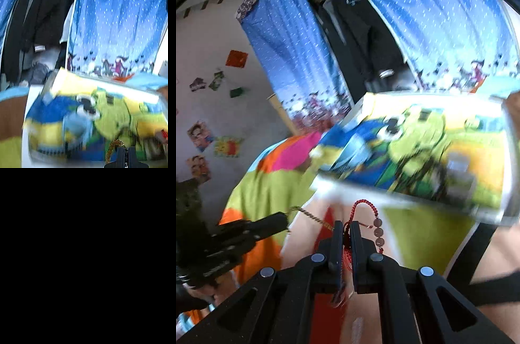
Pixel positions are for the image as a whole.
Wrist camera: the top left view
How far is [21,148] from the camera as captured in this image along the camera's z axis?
213 millimetres

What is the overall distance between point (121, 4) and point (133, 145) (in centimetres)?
84.8

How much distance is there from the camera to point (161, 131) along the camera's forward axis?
0.779 feet

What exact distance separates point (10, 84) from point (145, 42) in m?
0.971

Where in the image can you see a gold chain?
[111,149]

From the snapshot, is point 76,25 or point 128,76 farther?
point 76,25

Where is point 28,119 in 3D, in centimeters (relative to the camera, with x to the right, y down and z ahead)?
(-8.9, 4.9, 20.8)

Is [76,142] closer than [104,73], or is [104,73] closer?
[76,142]

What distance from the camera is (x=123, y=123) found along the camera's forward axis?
12.04 inches

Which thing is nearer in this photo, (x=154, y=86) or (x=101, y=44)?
(x=154, y=86)

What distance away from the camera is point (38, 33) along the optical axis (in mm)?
824

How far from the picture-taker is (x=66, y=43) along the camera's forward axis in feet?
3.363

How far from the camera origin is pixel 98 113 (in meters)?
0.319

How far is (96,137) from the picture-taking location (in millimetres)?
259

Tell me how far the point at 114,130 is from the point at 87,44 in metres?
0.676

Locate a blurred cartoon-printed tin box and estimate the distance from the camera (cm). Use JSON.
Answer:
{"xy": [98, 116], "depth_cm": 31.1}

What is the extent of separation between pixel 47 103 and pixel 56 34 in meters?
0.743

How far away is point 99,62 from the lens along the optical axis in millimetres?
946

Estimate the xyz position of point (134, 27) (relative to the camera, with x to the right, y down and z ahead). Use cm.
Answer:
(29.9, -38.7, 84.6)
